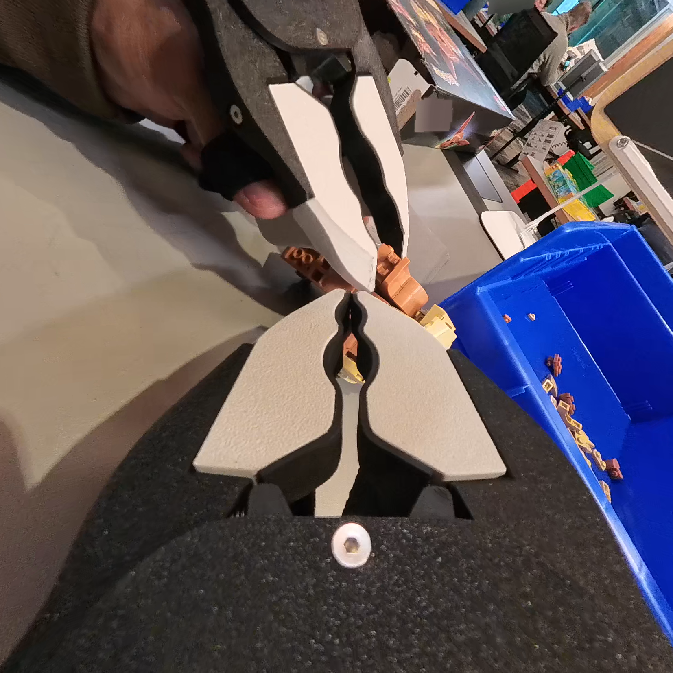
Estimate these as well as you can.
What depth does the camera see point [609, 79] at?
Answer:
4284 mm.
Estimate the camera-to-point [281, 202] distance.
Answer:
134 mm.
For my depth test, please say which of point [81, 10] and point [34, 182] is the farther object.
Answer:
Point [34, 182].
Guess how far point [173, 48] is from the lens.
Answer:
121 mm.
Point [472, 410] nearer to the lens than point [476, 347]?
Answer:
Yes.
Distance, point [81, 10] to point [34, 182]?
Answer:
75 mm.
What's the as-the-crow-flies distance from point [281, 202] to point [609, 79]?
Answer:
6802 mm.
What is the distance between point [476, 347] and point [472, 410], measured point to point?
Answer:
126 mm.
